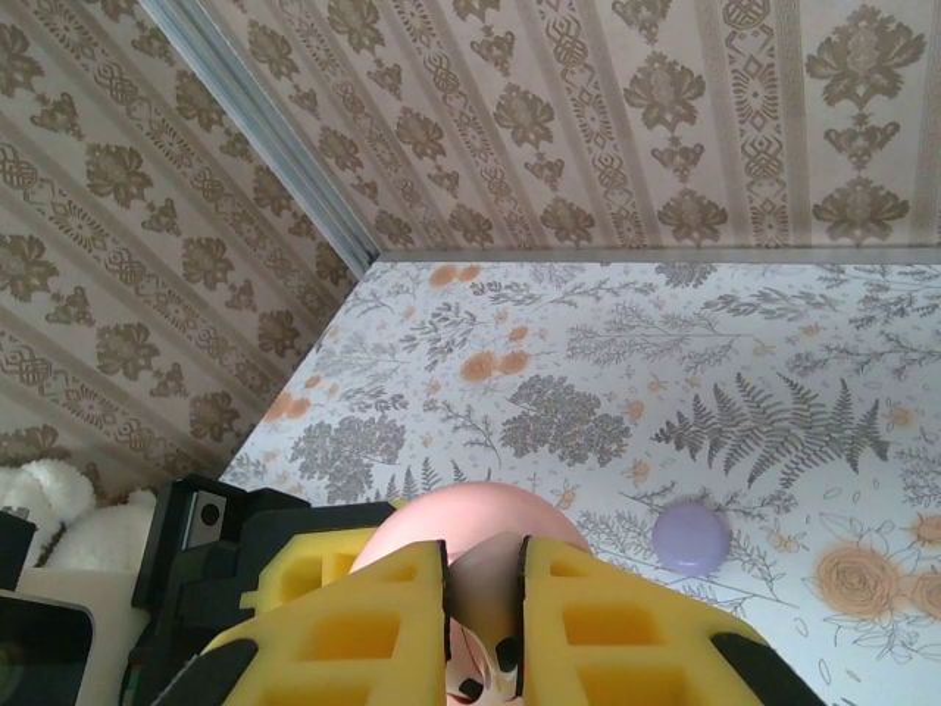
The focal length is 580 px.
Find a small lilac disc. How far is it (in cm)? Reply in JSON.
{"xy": [691, 537], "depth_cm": 37.9}
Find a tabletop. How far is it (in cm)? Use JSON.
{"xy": [735, 368], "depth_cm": 47.2}
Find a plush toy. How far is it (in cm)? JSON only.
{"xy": [52, 515], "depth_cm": 53.5}
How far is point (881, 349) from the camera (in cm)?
42.7
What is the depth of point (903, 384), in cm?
40.5
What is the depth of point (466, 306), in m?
0.68
